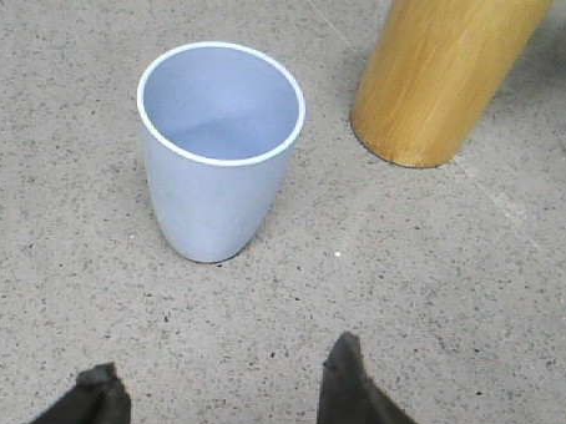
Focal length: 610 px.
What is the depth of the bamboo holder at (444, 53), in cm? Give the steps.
Real size ≈ 7.6 cm
Edge pixels: (384, 26), (491, 95)
Apparent size = √((491 - 384)² + (95 - 26)²) = 127 px
Distance = focal length · real size / apparent size = 610 · 7.6 / 127 = 36.5 cm
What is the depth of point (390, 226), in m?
0.391
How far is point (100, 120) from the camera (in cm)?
41.1
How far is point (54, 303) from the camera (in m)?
0.338
